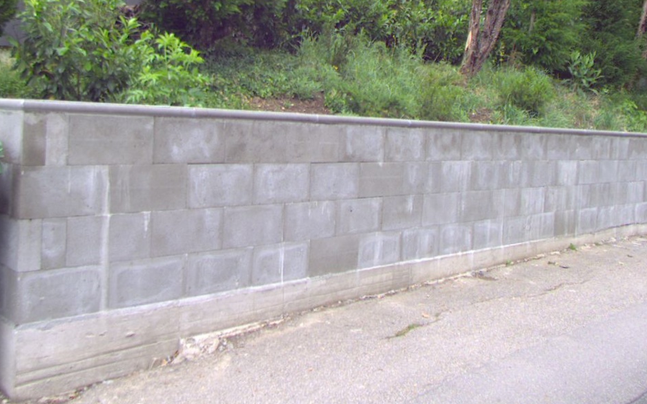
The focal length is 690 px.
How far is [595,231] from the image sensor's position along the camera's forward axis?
7.78m

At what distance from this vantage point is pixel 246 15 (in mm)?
7533

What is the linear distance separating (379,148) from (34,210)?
2569 millimetres

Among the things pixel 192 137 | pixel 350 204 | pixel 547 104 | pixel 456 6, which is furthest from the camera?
pixel 456 6

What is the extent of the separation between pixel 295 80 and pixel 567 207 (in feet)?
9.97

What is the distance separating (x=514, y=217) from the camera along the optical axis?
6499 millimetres

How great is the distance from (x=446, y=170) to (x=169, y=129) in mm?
2673

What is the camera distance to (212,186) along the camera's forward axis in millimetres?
4004

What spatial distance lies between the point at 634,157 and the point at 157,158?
6473mm

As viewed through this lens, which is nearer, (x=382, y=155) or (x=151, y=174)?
(x=151, y=174)

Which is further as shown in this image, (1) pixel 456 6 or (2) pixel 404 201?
(1) pixel 456 6

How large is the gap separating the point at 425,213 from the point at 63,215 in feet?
9.89

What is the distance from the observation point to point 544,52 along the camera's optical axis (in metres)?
12.2

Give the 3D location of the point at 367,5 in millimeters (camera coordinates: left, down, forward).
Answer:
(-654, -2852, 10238)

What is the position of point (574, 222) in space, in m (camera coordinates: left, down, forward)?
(-2.60, 0.18, 7.42)

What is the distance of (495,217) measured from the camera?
628cm

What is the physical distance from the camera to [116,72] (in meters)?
4.96

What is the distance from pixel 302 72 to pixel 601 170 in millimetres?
3405

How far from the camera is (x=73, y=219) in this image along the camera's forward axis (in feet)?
11.1

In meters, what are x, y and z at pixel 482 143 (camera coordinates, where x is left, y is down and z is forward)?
(-1.35, -0.50, 6.01)

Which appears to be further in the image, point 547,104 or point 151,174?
point 547,104

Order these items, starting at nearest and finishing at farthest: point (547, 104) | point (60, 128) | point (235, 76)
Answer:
1. point (60, 128)
2. point (235, 76)
3. point (547, 104)

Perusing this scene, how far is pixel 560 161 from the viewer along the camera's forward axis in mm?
7072
